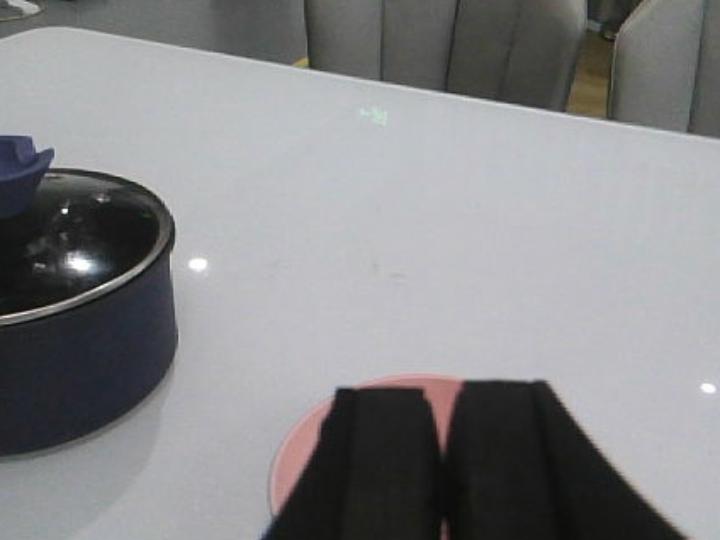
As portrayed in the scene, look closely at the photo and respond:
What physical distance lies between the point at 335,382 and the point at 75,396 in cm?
14.5

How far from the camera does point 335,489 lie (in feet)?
0.302

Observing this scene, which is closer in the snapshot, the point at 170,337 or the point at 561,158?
the point at 170,337

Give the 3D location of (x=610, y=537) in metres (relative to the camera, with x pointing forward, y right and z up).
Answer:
(0.079, 0.024, -0.025)

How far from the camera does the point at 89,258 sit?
0.470 meters

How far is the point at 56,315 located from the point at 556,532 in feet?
1.235

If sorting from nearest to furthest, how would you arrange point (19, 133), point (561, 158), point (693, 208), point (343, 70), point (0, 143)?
point (0, 143) → point (693, 208) → point (561, 158) → point (19, 133) → point (343, 70)

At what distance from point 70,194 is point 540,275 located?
32.6 cm

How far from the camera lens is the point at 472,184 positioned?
0.746 m

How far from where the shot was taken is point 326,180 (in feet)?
2.489

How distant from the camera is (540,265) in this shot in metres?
0.625

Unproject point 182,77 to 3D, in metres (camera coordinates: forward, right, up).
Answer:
(0.999, -0.209, 0.229)

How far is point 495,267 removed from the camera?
2.046ft

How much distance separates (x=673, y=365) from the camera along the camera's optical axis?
0.520 meters

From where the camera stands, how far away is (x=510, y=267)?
62.3 cm

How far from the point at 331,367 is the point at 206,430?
0.278 feet

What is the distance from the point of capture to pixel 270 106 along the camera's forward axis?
36.21 inches

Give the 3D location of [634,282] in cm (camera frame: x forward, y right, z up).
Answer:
(60.1, 20.2, -1.0)

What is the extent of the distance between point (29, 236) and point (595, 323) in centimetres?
35.5

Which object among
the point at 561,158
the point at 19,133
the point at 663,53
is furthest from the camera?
the point at 663,53

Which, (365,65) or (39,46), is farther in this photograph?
(365,65)

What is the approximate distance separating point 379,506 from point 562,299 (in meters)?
0.515

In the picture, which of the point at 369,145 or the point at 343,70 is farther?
the point at 343,70
